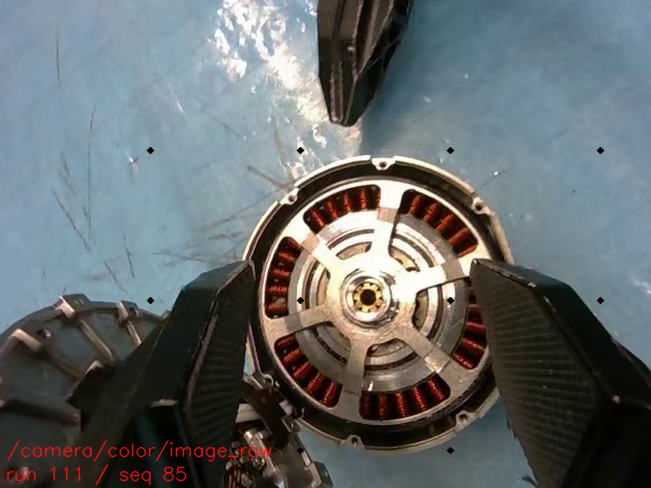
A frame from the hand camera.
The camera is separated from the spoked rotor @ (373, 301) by 139 mm.
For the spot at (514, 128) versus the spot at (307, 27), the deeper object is the spot at (307, 27).
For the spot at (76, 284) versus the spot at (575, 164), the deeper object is the spot at (76, 284).
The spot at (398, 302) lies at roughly 137 mm from the camera.
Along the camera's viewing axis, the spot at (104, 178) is 227 mm out.
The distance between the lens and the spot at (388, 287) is 139 mm.
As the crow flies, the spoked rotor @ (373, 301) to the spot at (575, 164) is 90 mm.
